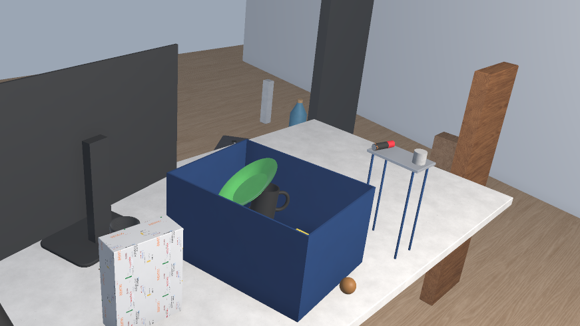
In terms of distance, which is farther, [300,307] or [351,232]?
[351,232]

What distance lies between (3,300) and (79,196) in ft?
0.909

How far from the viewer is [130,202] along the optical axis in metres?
1.587

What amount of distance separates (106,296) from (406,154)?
2.589ft

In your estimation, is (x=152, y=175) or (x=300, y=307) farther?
(x=152, y=175)

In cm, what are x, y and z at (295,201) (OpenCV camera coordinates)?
(1.4, 10.5, 149.1)

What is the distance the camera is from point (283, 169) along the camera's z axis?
1480mm

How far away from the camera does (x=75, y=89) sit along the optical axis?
3.979 ft

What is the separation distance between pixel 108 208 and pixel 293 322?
54.5 cm

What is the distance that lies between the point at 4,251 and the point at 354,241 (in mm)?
779

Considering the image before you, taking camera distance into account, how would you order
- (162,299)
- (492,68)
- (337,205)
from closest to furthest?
(162,299) → (337,205) → (492,68)

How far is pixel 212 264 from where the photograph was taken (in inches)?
51.34

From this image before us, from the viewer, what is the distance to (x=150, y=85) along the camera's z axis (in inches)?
55.83

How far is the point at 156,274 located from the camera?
110.4 centimetres

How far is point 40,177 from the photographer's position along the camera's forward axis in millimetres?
1200

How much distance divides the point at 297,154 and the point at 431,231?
1.979 ft

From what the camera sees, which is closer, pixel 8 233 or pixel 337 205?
pixel 8 233

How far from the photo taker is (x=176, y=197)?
1.304 meters

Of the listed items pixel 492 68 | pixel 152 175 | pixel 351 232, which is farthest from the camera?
pixel 492 68

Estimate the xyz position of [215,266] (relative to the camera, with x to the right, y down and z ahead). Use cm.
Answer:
(-17.5, 24.3, 129.9)

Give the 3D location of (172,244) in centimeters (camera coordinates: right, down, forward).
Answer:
(-23.4, 16.3, 110.5)

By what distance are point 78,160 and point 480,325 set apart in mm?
2109

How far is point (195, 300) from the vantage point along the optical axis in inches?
48.46
